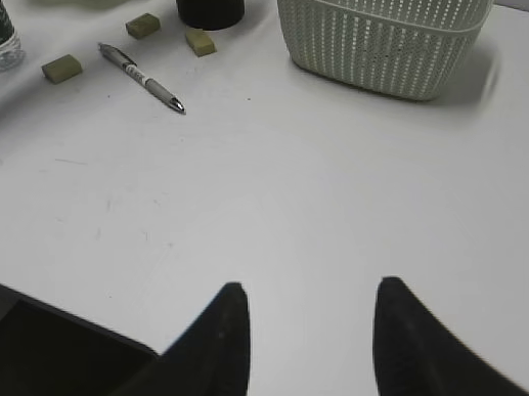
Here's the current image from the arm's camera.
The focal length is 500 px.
[request] Estimate the camera's range to the basket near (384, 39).
[reply] 46.1 centimeters
[request] does the tool need to go right to center on the basket
True or false?
[reply] true
[request] Vertical offset of the basket w.r.t. gripper axis, gripper frame.
[reply] 2.8 centimeters up
